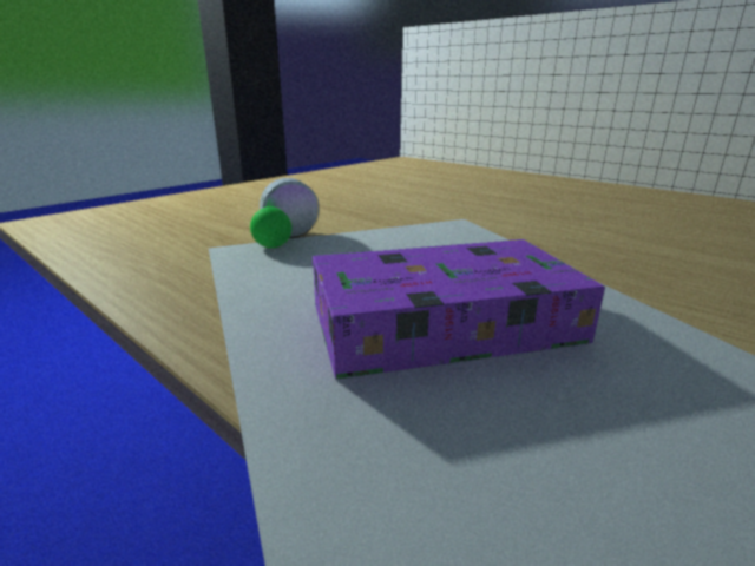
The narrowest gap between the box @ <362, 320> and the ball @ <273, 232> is 17.4cm.
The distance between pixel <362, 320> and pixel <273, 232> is 30.7cm.
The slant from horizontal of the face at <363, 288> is 0 degrees.
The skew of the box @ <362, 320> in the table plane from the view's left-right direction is 14 degrees.
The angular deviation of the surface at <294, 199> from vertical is 0 degrees.
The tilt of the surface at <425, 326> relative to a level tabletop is 90 degrees.
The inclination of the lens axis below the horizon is 24 degrees.
